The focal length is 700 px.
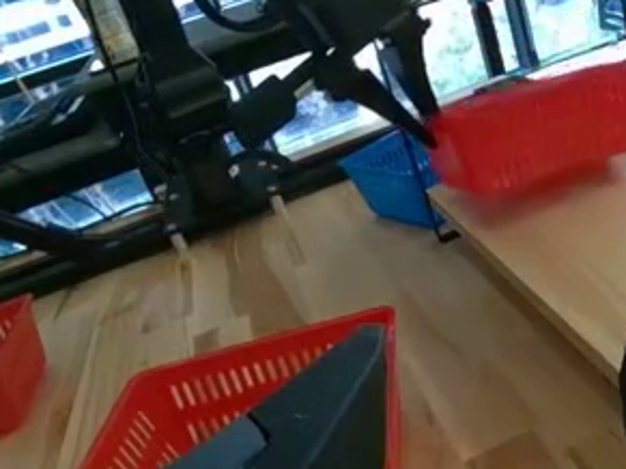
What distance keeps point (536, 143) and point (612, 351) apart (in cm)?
19.0

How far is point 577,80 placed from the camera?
0.43 metres

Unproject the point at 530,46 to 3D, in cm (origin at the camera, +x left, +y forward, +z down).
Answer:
(-105.9, 328.3, -92.2)

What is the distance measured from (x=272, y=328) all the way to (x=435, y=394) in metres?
0.17

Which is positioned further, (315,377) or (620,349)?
(620,349)

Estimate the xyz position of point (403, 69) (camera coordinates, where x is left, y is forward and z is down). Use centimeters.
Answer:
(-6.0, 45.4, -10.8)

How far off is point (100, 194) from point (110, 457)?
0.83m

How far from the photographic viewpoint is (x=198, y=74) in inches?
27.67

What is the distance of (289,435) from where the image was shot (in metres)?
0.07

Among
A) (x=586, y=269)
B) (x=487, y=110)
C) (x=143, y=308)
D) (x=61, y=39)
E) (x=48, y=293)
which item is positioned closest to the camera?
(x=586, y=269)

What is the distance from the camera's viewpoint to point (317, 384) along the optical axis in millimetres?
83

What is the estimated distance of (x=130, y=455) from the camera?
373 millimetres

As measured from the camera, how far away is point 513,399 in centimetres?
35.7

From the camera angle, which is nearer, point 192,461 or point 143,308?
point 192,461

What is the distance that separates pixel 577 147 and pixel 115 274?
49.1cm

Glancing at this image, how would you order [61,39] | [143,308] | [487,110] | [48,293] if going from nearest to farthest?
[487,110] < [143,308] < [48,293] < [61,39]

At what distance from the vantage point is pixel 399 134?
693 mm

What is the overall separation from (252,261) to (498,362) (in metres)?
0.31

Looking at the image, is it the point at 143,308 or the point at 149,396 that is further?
the point at 143,308

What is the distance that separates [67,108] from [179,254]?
0.53 meters

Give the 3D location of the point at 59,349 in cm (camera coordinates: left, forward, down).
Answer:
(20.7, 63.0, 9.6)

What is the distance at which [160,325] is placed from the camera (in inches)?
23.68

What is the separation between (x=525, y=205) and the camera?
453mm
